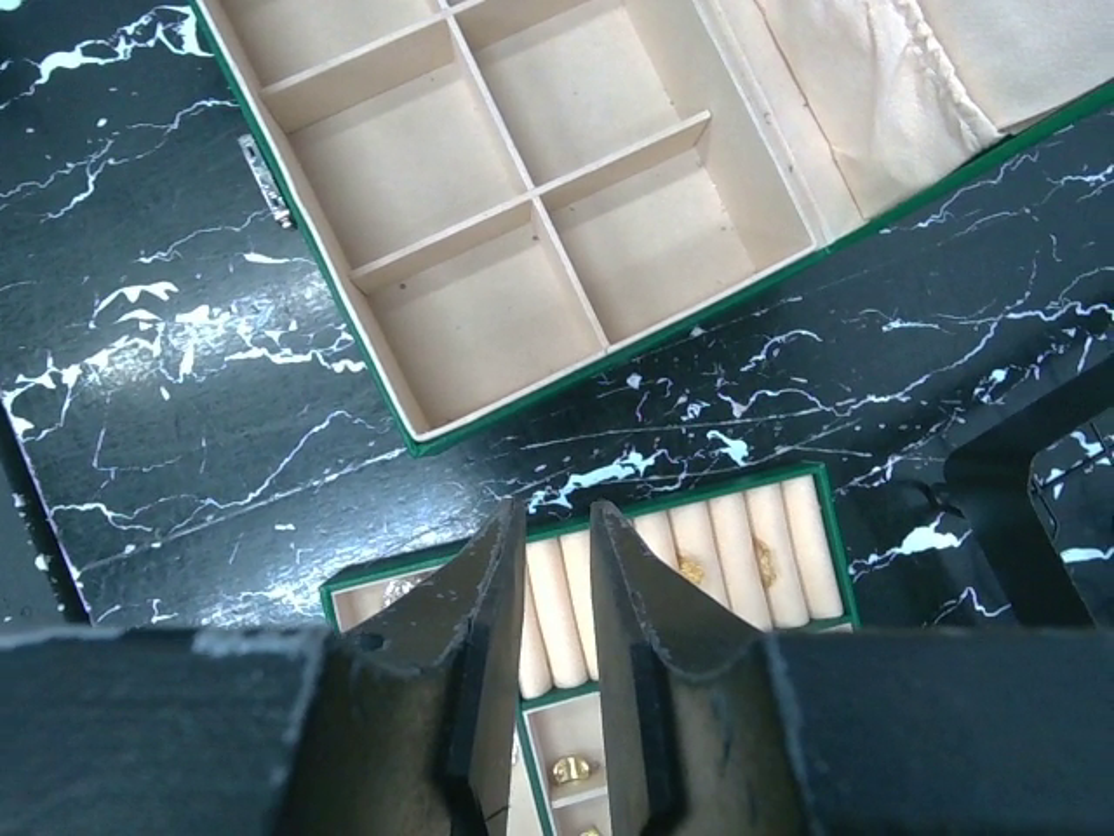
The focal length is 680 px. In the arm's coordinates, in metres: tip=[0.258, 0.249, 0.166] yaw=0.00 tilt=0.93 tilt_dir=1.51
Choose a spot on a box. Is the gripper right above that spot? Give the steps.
Box: at (528, 187)
Where the gripper would land: (533, 490)
Error right in the picture ≈ -0.003 m
Error up in the picture ≈ 0.121 m
Picture right, in the arm's axes = (cos(yaw), sin(yaw)) = (cos(0.00), sin(0.00)) = (1.000, 0.000)
Picture up, in the arm's axes = (-sin(yaw), cos(yaw)) = (0.000, 1.000)
Move = error right × picture right + error up × picture up = -0.003 × (1.000, 0.000) + 0.121 × (0.000, 1.000) = (-0.003, 0.121) m
Target = tip + move = (0.258, 0.249) + (-0.003, 0.121) = (0.255, 0.370) m
Distance to move = √((-0.003)² + 0.121²) = 0.121 m
Lined up (within 0.02 m)? 0.121 ≥ 0.02, so no
